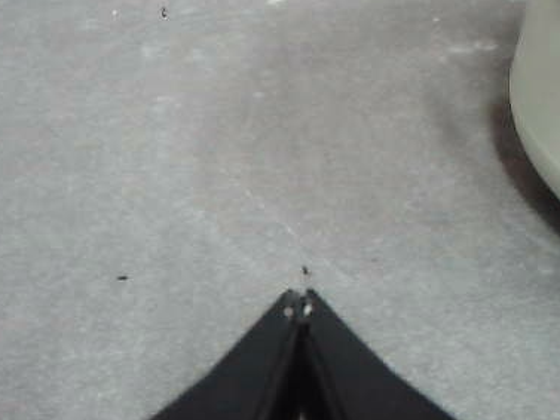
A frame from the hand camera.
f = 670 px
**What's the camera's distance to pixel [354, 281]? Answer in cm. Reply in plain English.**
In this image, the depth of pixel [354, 281] is roughly 26.0cm.

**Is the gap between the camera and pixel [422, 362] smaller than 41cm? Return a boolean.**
true

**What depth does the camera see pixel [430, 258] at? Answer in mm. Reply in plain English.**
Pixel [430, 258] has a depth from the camera of 267mm.

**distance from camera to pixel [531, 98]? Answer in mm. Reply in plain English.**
The distance between the lens and pixel [531, 98] is 269mm.

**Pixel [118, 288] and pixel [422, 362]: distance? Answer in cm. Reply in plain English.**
Measured in 3D, the distance from pixel [118, 288] to pixel [422, 362] is 11.6cm.

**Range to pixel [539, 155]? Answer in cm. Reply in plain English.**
Seen from the camera, pixel [539, 155] lies at a depth of 26.6cm.

